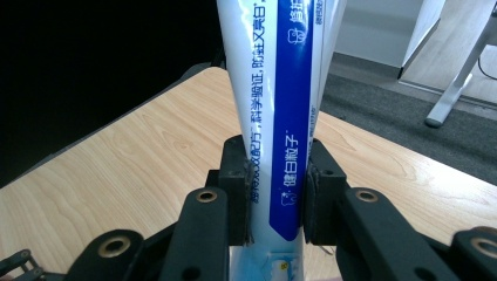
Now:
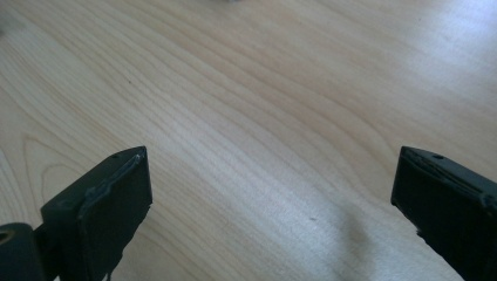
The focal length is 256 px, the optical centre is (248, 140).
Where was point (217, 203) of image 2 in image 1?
out of view
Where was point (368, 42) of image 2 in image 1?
out of view
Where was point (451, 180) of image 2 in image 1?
on the gripper
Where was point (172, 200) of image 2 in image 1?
out of view
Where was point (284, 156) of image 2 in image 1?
out of view
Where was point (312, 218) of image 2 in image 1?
out of view
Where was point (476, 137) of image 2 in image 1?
out of view
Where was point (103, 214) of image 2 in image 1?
on the gripper
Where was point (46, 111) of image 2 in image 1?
out of view
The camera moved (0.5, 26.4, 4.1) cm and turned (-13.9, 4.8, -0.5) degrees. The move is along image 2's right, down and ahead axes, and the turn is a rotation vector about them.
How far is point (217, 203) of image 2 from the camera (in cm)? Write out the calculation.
Match in image 1: out of view, so can't triangulate
Depth ≈ 12.6 cm
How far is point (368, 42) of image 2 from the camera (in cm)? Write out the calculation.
Match in image 1: out of view, so can't triangulate
Depth ≈ 17.7 cm
